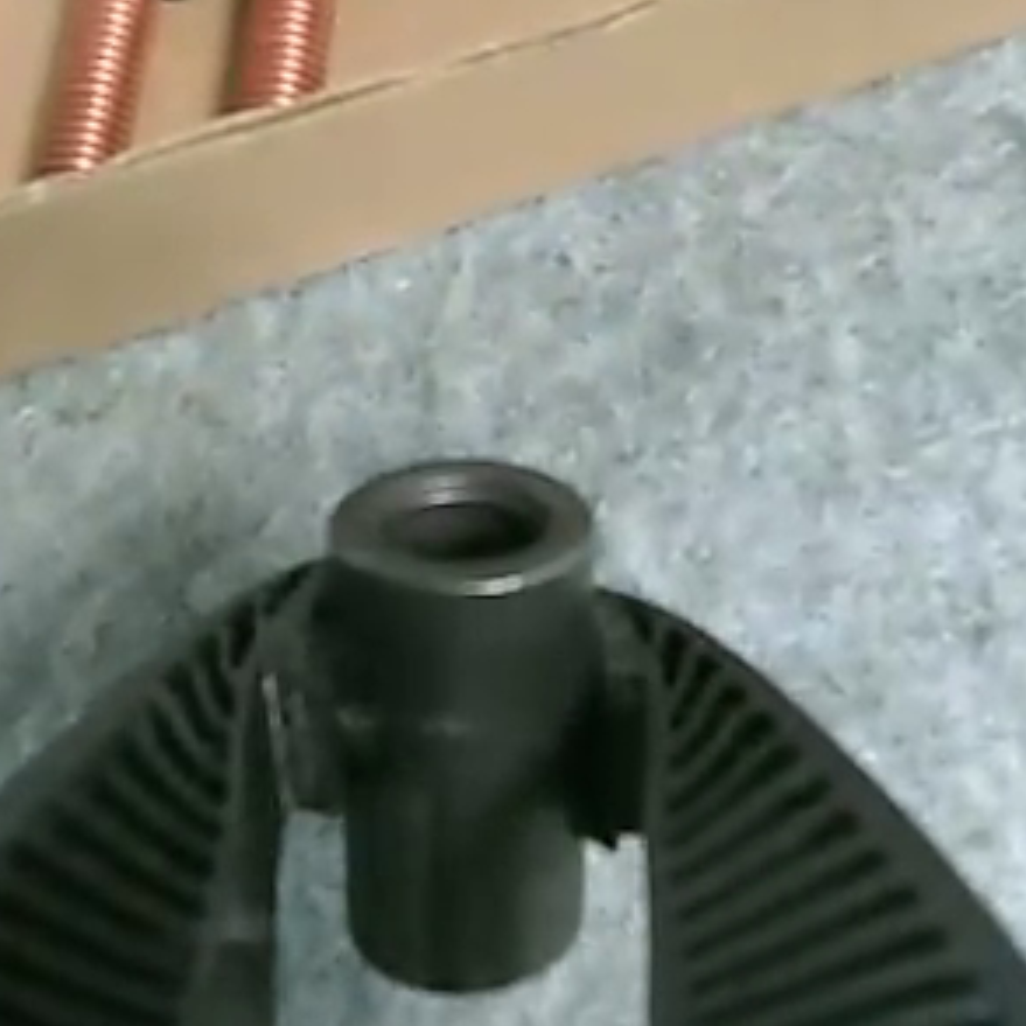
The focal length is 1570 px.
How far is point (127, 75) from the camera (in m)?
0.18
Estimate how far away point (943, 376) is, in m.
0.17
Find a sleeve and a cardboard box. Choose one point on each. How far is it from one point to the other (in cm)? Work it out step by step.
Sleeve: at (456, 793), depth ≈ 11.4 cm
Cardboard box: at (442, 162), depth ≈ 16.2 cm
Difference across the image ≈ 5.0 cm
Depth difference = 16.2 - 11.4 = 4.8 cm
Total distance = √(difference across the image² + depth difference²) = √(5.0² + 4.8²) = 6.9 cm
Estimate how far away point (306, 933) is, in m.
0.15
